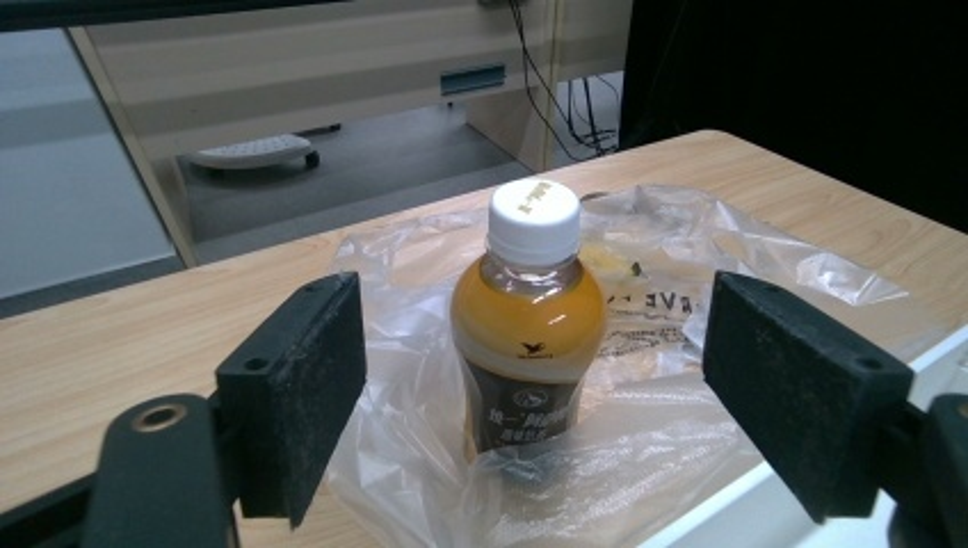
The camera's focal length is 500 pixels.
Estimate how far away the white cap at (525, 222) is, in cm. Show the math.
Real size ≈ 2.8 cm
Edges: (489, 222), (578, 222)
Size in pixels = 578 - 489 = 89 px
Distance = focal length × real size / size in pixels = 500 × 2.8 / 89 = 15.7 cm
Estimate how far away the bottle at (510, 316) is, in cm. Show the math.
Real size ≈ 5.4 cm
Edges: (453, 324), (602, 304)
Size in pixels = √((602 - 453)² + (324 - 304)²) = 150 px
Distance = focal length × real size / size in pixels = 500 × 5.4 / 150 = 18.0 cm
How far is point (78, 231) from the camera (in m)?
1.186
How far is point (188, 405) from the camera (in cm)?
6.3
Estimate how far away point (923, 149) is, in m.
1.132
